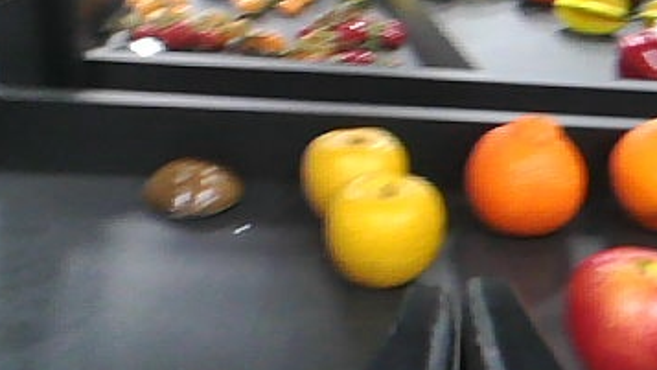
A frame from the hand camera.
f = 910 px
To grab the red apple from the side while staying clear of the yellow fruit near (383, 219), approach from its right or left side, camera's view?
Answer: right
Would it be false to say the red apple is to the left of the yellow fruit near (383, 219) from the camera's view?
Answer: yes
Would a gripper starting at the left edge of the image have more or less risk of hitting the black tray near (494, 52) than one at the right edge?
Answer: less
